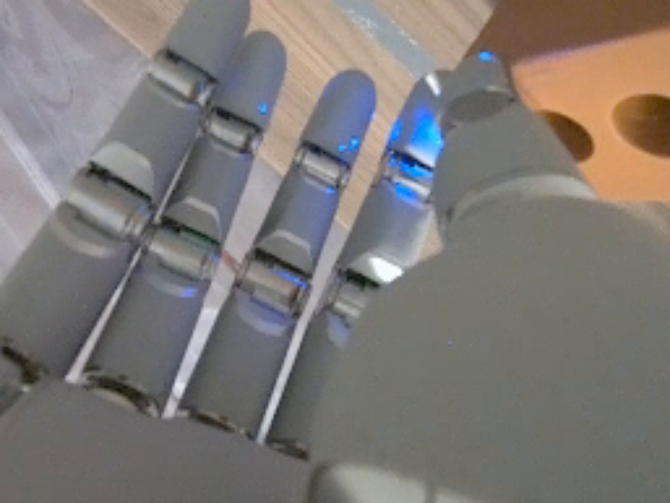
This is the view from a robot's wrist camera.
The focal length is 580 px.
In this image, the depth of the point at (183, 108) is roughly 11.9 cm.
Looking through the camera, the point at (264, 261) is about 13.0 cm away.
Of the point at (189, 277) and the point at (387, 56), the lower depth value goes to the point at (189, 277).
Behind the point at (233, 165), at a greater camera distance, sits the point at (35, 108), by 29.7 cm.
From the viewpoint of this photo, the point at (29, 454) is 5.7 cm away.
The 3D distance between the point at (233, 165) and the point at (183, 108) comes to 1.6 cm.
